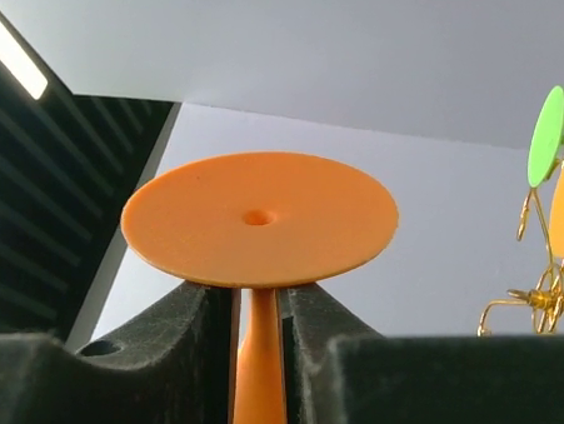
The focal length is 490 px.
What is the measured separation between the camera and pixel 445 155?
0.93 metres

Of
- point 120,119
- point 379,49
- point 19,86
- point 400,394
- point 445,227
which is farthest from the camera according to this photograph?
point 120,119

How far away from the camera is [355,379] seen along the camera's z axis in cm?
3.2

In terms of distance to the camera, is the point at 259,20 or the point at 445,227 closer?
the point at 259,20

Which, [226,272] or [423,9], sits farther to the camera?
[423,9]

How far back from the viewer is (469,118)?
865mm

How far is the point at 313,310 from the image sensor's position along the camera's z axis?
92 mm

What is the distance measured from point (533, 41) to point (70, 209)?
243.8 centimetres

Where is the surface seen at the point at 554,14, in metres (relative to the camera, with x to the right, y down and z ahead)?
(0.354, -0.256, 0.624)

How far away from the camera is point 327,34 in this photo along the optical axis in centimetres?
75.5

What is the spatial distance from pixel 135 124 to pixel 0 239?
1090 millimetres

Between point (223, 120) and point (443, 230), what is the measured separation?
0.49 metres

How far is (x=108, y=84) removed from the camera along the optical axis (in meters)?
1.05

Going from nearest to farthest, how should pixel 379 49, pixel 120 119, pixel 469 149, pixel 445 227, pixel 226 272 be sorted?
pixel 226 272 → pixel 379 49 → pixel 445 227 → pixel 469 149 → pixel 120 119

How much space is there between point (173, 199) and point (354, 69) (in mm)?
738

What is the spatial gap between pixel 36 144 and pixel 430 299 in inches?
81.01

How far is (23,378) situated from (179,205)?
0.10m

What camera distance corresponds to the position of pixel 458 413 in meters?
0.03

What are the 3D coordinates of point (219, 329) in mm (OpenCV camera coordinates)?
(-13, 24, 101)

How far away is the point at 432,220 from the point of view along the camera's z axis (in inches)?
34.57

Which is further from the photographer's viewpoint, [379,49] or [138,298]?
[138,298]

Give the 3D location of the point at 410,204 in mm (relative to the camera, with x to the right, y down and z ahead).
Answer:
(234, -14, 896)

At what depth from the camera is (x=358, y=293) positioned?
0.84 metres
